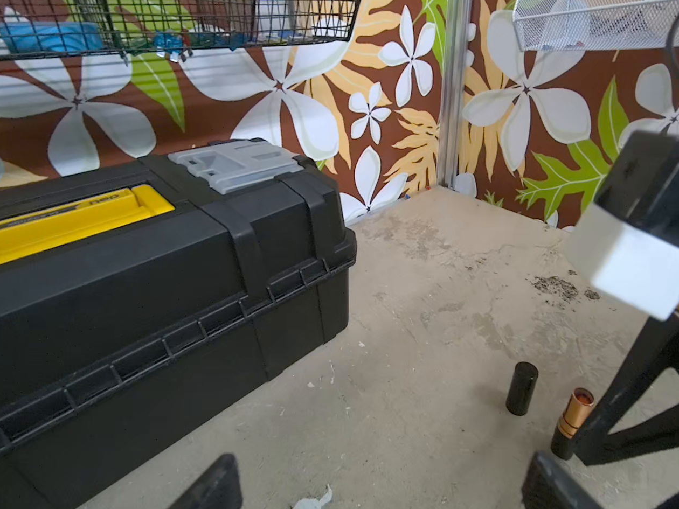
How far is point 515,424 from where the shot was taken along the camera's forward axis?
1.009 ft

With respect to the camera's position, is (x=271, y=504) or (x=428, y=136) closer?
(x=271, y=504)

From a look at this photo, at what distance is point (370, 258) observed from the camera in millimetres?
555

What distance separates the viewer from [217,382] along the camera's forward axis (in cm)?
33.3

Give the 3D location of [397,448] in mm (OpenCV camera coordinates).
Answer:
(52, 158, 304)

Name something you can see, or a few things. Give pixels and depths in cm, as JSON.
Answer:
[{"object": "table", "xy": [423, 298], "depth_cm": 46.5}]

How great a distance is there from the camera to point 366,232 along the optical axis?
0.625m

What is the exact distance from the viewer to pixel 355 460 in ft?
0.989

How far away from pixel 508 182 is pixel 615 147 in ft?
0.685

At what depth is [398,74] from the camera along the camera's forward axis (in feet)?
2.153

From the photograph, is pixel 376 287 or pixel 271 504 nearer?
pixel 271 504

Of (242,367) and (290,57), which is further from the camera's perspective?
(290,57)

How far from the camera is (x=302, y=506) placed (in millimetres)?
278

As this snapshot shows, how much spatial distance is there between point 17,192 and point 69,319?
0.160 meters

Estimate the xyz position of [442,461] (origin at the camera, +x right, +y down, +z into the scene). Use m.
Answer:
(0.088, 0.163, 0.290)

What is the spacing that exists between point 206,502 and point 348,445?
0.259m

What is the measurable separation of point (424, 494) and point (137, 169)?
0.367 meters

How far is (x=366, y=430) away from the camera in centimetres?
32.2
